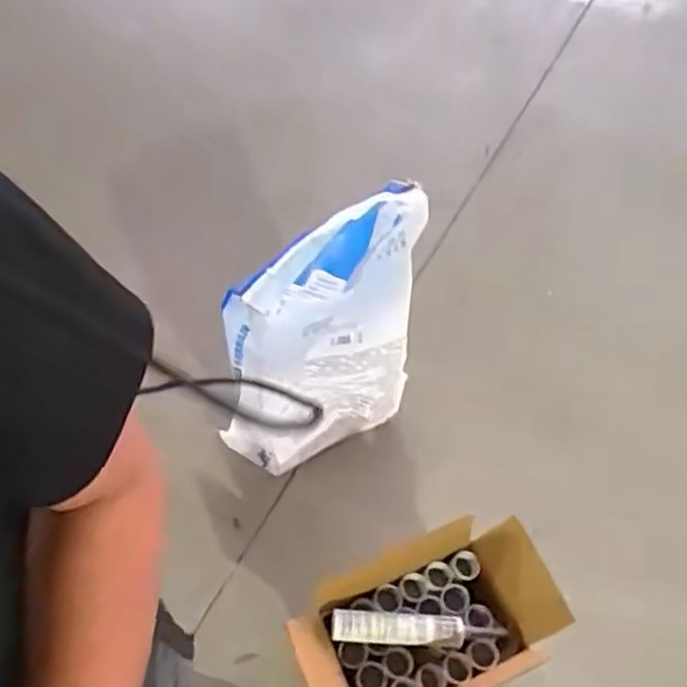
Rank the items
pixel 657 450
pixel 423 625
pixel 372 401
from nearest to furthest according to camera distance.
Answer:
pixel 423 625
pixel 372 401
pixel 657 450

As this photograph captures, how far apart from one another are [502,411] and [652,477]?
0.47m

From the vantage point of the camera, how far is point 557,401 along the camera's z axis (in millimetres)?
2004

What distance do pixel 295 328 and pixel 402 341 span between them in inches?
12.73

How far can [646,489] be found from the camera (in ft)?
6.76

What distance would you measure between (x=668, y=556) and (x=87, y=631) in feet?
6.99

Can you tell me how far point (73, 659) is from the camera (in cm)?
39.8

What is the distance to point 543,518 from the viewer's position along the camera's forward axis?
6.821 feet

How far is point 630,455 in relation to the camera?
2.02 m

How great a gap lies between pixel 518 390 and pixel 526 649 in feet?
3.00

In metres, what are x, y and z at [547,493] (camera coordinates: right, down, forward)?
(0.598, 0.438, 2.067)

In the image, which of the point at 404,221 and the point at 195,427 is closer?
the point at 404,221

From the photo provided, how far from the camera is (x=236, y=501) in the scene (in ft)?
5.29

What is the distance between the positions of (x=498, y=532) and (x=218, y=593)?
621 mm

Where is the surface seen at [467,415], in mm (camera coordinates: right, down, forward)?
(378, 218, 2152)

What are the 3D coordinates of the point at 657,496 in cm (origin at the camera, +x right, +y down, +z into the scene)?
(92.2, 45.0, 207.4)

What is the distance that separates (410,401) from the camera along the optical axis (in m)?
2.24

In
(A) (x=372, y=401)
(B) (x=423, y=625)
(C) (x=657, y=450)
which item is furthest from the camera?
(C) (x=657, y=450)

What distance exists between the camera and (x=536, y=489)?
210.5 centimetres

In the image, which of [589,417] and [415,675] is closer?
[415,675]

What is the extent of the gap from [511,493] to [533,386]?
34.6 centimetres

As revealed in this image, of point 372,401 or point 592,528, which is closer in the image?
point 372,401

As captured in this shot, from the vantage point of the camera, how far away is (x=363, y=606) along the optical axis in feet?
4.14
